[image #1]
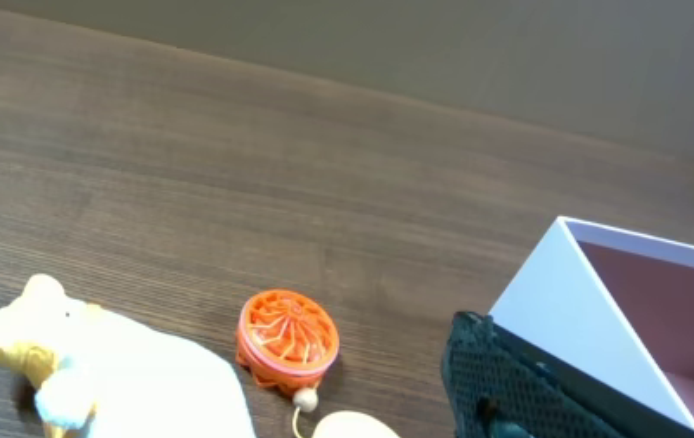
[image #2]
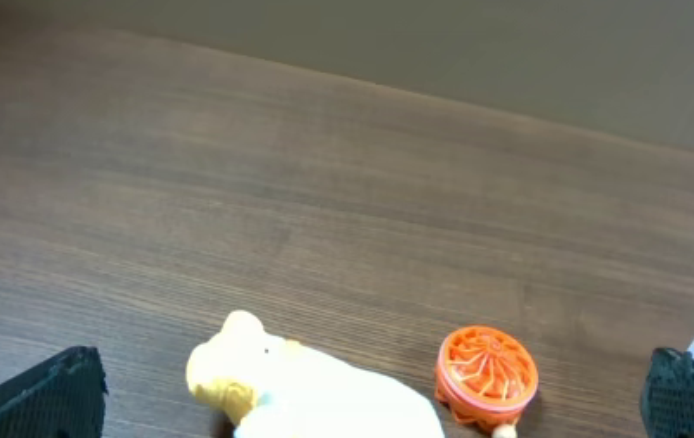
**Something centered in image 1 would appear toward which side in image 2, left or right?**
right

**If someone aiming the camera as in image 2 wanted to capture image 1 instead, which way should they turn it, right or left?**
right

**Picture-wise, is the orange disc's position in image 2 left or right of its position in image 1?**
right

